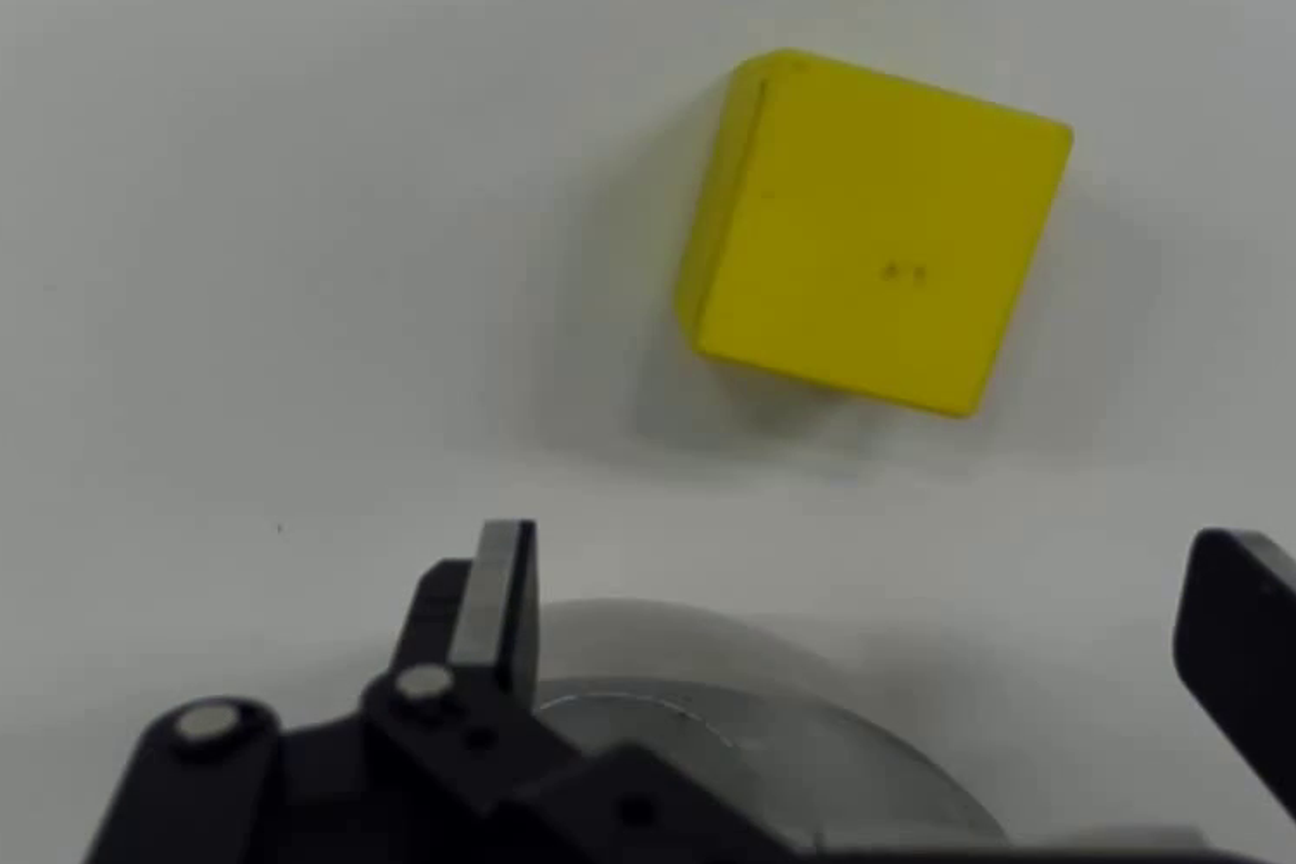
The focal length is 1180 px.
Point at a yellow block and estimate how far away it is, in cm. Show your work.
Pixel: (879, 181)
Edge pixels: (827, 384), (909, 81)
Size in the image = sqrt((909 - 827)^2 + (384 - 81)^2) = 314 px
Real size ≈ 4.9 cm
Distance = focal length * real size / size in the image = 1180 * 4.9 / 314 = 18.4 cm
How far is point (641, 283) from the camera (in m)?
0.238
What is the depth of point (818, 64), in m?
0.182
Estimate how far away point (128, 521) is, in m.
0.249
